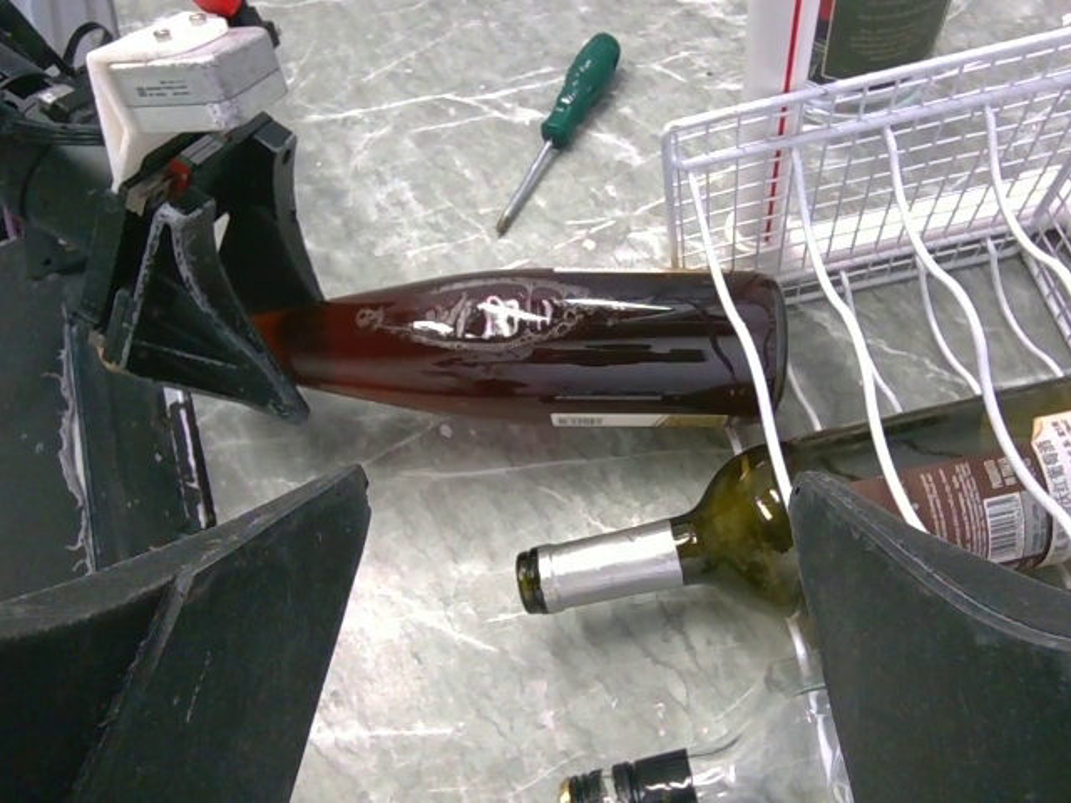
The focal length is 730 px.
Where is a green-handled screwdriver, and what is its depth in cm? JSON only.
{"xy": [596, 62], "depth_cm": 47.5}
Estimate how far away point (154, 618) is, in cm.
8.1
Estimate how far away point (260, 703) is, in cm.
10.5
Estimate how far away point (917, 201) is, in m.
0.40
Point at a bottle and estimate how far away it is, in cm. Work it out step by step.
Pixel: (566, 347)
Endpoints: (505, 271), (505, 419)
Size in pixels = 419 − 271 = 148 px
Real size ≈ 6.7 cm
Depth = focal length × real size / size in pixels = 730 × 6.7 / 148 = 33.0 cm
